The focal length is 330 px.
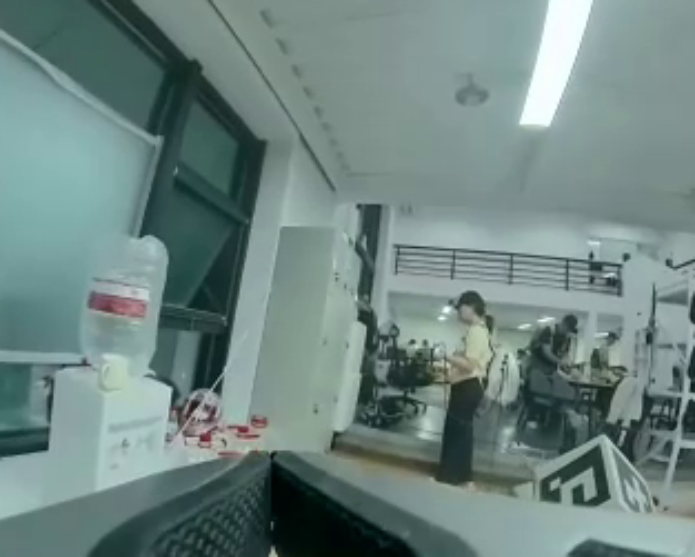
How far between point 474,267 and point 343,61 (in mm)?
5793

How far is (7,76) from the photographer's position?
2.442ft

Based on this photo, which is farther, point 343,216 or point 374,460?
point 343,216

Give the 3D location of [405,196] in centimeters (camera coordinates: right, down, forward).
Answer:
(61.4, -85.2, 355.4)

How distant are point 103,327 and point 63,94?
1.070 m

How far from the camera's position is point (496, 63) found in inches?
76.82

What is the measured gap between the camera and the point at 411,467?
260.9 cm

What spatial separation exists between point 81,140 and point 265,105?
1.336m

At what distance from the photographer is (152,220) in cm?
148.9

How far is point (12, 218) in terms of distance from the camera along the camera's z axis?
86.3cm

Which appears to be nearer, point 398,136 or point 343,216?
point 398,136

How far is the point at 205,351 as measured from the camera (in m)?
2.248

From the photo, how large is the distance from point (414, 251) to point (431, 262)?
1.418 ft

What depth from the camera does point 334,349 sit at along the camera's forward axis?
2.465 m

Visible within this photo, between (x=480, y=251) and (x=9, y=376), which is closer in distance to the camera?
(x=9, y=376)

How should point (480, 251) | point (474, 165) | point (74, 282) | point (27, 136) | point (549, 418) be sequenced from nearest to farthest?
point (27, 136) < point (74, 282) < point (474, 165) < point (549, 418) < point (480, 251)

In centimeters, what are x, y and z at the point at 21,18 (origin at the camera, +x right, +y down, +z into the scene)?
(-125.1, -113.9, 77.2)

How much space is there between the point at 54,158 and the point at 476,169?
3.348 meters

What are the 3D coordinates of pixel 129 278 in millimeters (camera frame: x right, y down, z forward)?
(-650, -6, 873)

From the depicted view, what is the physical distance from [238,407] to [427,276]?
562.1cm

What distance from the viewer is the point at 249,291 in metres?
2.313

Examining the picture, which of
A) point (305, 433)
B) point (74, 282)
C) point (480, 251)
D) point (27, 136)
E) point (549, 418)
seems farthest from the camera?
point (480, 251)

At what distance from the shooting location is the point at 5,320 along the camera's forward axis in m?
0.853
